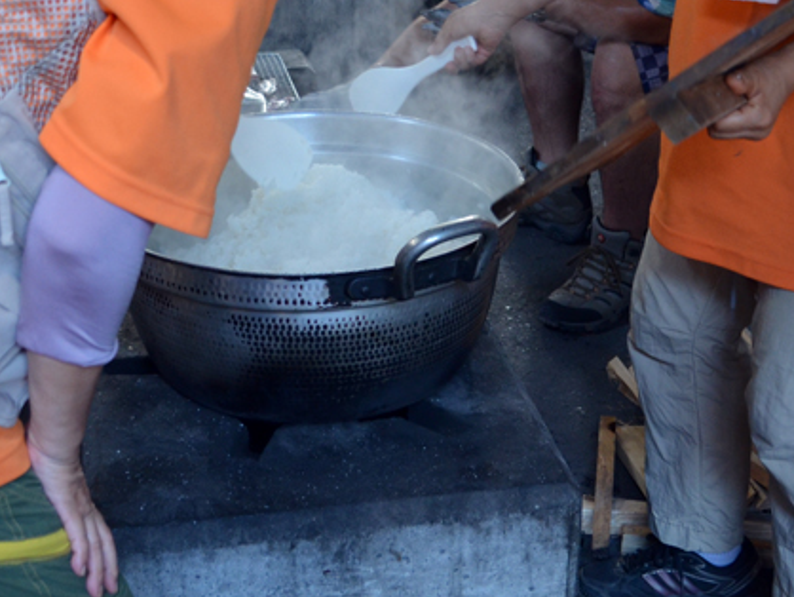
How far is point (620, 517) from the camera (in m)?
2.793
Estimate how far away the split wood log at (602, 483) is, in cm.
293.3
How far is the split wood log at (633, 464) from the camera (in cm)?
306.4
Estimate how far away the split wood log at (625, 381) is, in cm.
350.1
